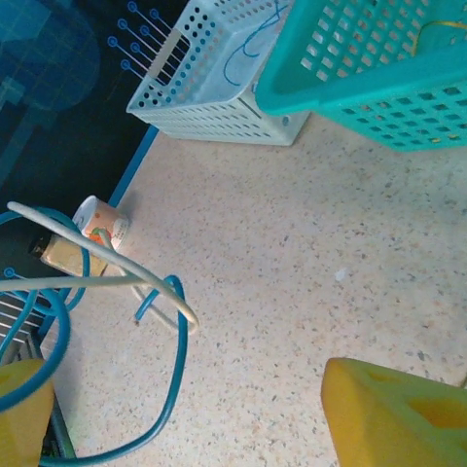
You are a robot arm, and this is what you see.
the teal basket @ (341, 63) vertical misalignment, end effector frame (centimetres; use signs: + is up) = +6.5
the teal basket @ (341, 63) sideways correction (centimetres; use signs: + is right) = +10.6
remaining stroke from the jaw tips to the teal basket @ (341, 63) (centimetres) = 21.2
